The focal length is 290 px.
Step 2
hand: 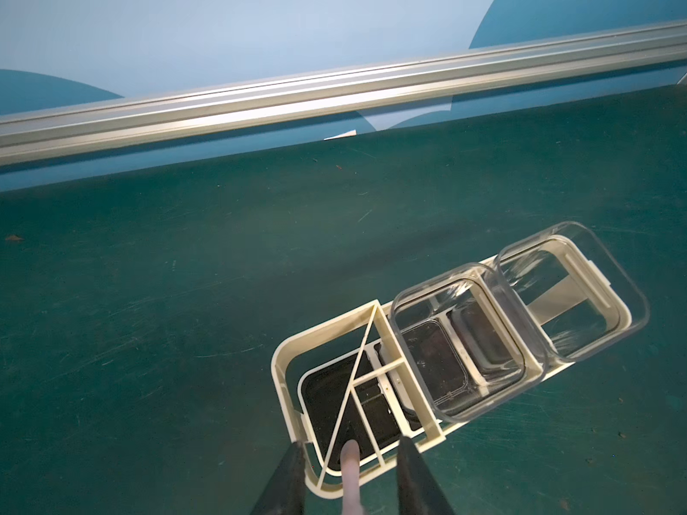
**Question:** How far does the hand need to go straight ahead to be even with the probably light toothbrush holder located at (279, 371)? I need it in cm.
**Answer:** About 6.3 cm

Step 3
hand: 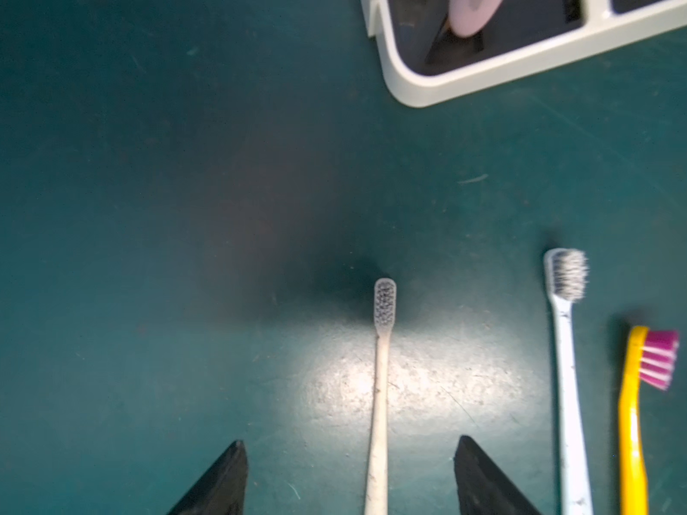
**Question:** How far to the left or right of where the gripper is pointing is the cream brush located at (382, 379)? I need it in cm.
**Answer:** 1.7 cm right

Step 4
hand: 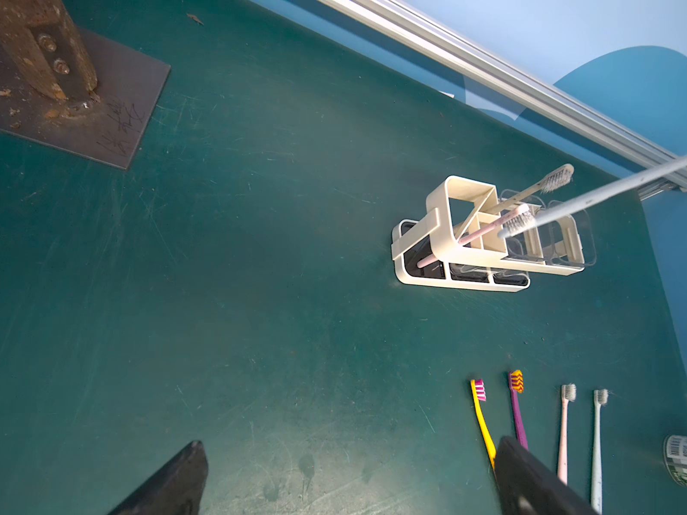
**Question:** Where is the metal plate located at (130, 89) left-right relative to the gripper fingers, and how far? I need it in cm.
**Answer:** 23.8 cm left

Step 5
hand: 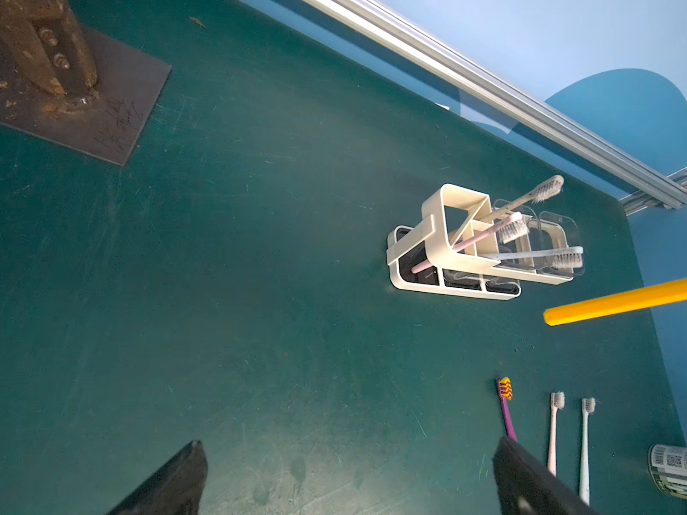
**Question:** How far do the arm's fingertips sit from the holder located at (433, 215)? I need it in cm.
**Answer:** About 25.5 cm

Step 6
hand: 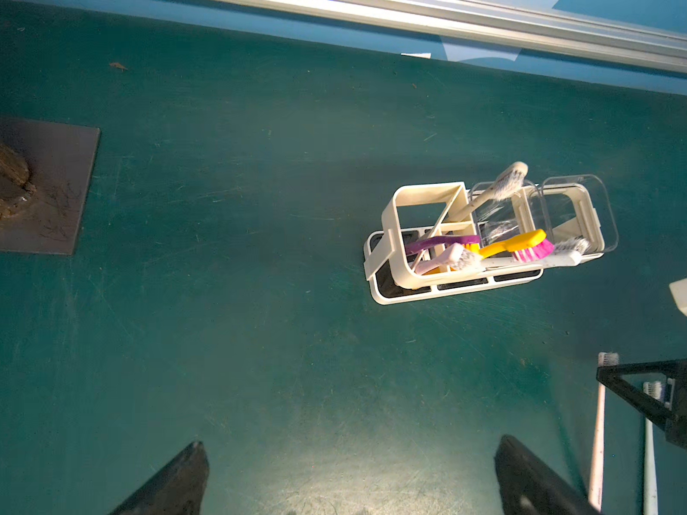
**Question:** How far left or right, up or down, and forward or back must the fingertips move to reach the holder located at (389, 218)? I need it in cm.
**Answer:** 3.6 cm right, 1.8 cm up, 18.9 cm forward

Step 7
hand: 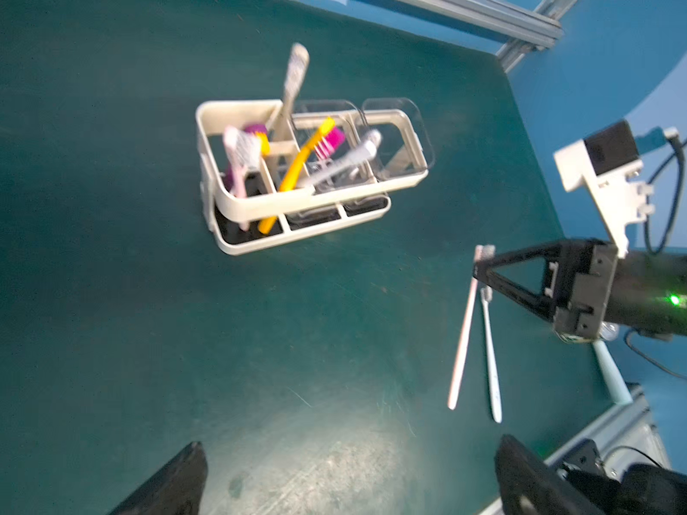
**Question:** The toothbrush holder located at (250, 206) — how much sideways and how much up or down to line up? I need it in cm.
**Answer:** 7.5 cm left, 3.6 cm up

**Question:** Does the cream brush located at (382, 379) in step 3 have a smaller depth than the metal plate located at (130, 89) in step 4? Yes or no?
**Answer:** Yes

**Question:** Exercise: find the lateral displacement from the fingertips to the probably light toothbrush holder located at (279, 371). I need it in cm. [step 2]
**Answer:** 4.0 cm left

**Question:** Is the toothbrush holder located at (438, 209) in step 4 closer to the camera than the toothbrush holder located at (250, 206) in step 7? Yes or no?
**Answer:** No

